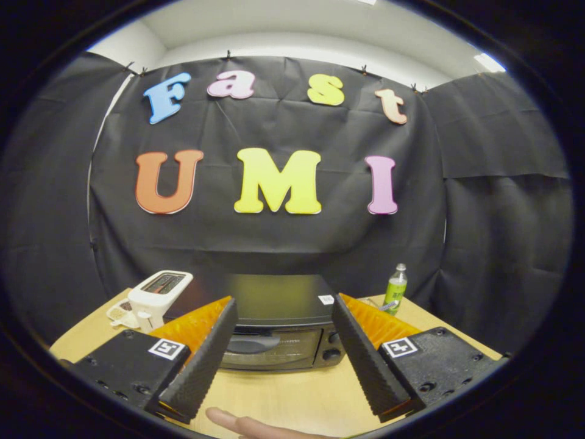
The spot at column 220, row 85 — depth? approx. 0.718 m
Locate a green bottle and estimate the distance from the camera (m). column 395, row 288, 0.507 m
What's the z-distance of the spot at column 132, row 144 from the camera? approx. 0.626 m
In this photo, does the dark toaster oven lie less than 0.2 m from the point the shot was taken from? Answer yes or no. no
